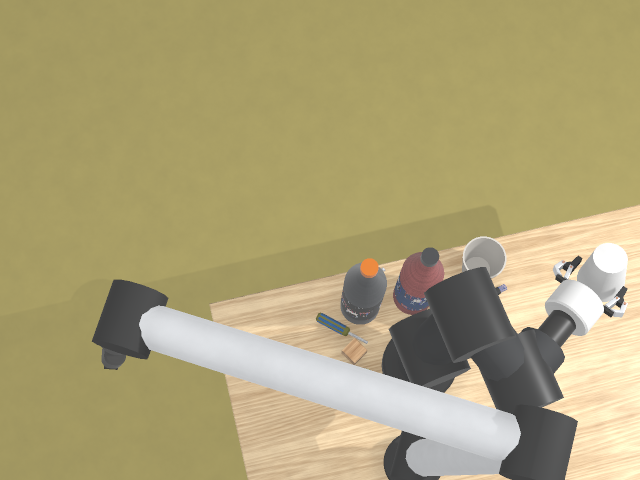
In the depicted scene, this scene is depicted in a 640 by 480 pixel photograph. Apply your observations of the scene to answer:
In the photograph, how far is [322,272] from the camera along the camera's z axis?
2949 millimetres

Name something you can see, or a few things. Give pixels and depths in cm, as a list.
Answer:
- block (354,351): 207.2 cm
- bottle (417,280): 192.5 cm

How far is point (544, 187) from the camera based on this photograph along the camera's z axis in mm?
3025

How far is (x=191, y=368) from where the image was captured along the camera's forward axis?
9.425 ft

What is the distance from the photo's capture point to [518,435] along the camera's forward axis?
1.401 m

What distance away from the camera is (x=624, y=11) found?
3.173 metres

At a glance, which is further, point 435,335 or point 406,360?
point 406,360

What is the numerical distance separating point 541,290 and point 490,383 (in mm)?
452

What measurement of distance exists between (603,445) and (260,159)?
4.374ft

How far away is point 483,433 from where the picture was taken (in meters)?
1.408

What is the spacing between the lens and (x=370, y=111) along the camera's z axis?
3.075 m

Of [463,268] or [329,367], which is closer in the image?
[329,367]

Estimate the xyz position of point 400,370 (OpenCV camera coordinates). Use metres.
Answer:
(0.150, 0.243, 2.055)

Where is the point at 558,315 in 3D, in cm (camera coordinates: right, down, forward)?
(38.7, 12.2, 179.0)

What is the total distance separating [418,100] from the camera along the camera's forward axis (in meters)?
3.087

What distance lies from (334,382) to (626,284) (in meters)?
0.911

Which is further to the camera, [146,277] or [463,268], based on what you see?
[146,277]

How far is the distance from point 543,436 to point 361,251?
1.603 metres
